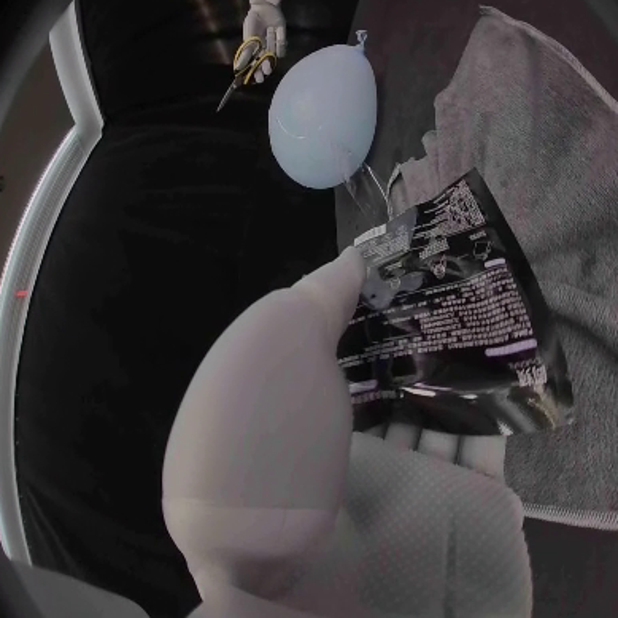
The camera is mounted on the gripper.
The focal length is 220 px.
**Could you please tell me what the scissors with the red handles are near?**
The scissors' handles are yellow and black rather than red, and they are by a pale hand at the top of the photo.

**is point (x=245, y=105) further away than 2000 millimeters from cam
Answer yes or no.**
No.

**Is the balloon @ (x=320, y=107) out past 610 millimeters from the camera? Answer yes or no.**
No.

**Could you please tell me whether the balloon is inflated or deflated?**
Inflated and tied off

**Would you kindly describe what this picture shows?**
A pale hand or gripper holds a shiny black packet covered in small print, with a balloon, a grey cloth and a pair of scissors on a dark surface beyond it.

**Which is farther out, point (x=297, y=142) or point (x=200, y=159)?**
Point (x=200, y=159).

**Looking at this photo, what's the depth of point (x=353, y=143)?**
Roughly 285 millimeters.

